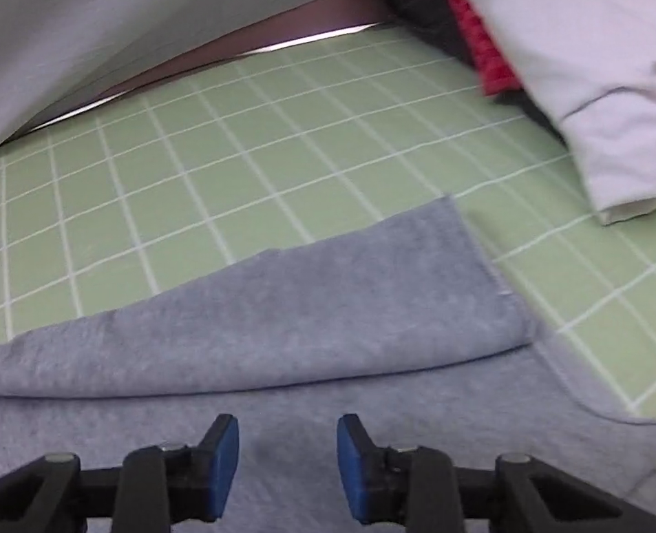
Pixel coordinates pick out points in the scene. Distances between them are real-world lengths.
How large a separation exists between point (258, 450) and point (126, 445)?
5.1 centimetres

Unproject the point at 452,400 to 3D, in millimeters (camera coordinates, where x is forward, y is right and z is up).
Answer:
(188, 48, -51)

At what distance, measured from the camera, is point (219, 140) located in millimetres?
313

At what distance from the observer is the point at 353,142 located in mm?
307

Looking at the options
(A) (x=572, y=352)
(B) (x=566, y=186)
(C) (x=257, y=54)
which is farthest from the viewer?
(C) (x=257, y=54)

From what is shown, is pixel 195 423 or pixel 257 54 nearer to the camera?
pixel 195 423

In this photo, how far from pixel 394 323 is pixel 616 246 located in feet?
0.453

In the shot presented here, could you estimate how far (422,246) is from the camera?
0.242m

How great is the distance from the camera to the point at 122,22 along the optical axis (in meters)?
0.308

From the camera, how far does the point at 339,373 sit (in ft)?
0.636

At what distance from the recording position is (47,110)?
33.2 centimetres

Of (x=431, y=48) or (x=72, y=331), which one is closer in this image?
(x=72, y=331)

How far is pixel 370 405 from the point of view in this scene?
18.6 cm

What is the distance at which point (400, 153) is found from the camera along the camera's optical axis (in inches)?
11.73

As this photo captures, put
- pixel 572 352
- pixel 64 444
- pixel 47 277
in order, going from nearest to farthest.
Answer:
pixel 64 444 → pixel 572 352 → pixel 47 277

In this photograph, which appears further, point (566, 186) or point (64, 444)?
point (566, 186)

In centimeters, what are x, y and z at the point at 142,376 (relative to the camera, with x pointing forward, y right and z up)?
(18.9, -7.3, -4.3)

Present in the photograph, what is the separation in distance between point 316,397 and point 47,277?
158 mm

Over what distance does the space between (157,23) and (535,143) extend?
0.898 feet

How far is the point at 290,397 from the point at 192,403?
39mm

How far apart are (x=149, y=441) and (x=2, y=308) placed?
4.82 inches

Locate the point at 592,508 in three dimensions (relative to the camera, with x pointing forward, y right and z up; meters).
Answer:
(0.069, 0.044, -0.038)

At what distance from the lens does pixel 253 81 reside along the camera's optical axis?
1.201 ft
